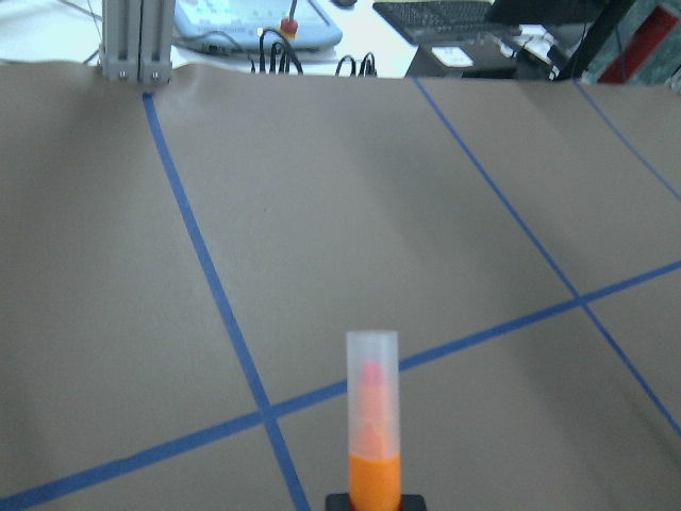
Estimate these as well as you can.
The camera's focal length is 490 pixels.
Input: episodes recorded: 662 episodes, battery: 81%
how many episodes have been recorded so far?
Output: 662 episodes have been recorded.
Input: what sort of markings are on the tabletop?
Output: straight blue lines that cross
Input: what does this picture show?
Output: an orange pen-like thing with a see-through cap in front of a grey-brown surface with blue lines, with cables and a keyboard in the background.
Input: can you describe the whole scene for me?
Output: a grey-brown surface marked with crossing blue lines fills most of the view. an orange pen-like object with a clear, whitish cap points up from the bottom edge, where bits of something dark show beside it. along the top there's a white upright post, some dark cables, a pale flat device and a black keyboard.
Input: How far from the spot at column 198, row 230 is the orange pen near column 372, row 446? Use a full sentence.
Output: The estimated distance from the spot at column 198, row 230 to the orange pen near column 372, row 446 is 33.2 cm.
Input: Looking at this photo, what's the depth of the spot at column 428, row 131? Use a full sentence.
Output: The spot at column 428, row 131 appears at a camera distance of 67.5 cm.
